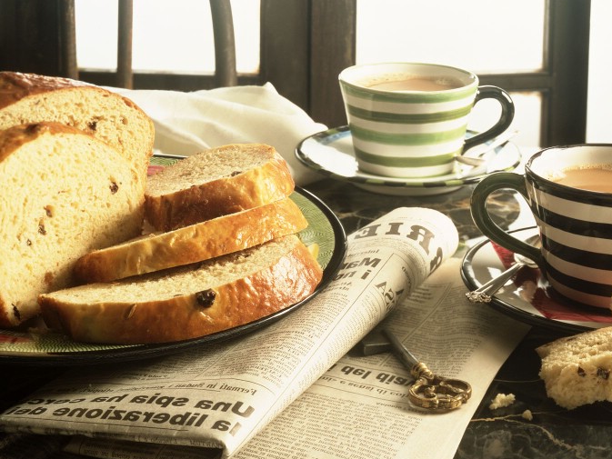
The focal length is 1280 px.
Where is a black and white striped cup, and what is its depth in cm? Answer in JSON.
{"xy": [605, 218], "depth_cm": 63.0}
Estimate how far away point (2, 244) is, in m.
0.640
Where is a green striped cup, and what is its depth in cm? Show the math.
Position in the image: (415, 115)
Edges: (347, 117), (513, 115)
Apparent size = sqrt((513 - 347)^2 + (117 - 115)^2) = 166 px
Actual size ≈ 11.4 cm
Depth = focal length * actual size / apparent size = 1280 * 11.4 / 166 = 87.9 cm
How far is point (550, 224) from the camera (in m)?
0.655
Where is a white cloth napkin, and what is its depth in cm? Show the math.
Position in the image: (227, 122)
Edges: (109, 87), (324, 129)
Apparent size = sqrt((324 - 109)^2 + (129 - 87)^2) = 219 px
Actual size ≈ 16.6 cm
Depth = focal length * actual size / apparent size = 1280 * 16.6 / 219 = 97.0 cm
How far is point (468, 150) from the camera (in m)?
0.934
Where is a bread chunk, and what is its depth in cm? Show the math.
Position in the image: (187, 297)
Edges: (48, 322), (321, 270)
Apparent size = sqrt((321 - 48)^2 + (322 - 270)^2) = 278 px
Actual size ≈ 13.6 cm
Depth = focal length * actual size / apparent size = 1280 * 13.6 / 278 = 62.6 cm
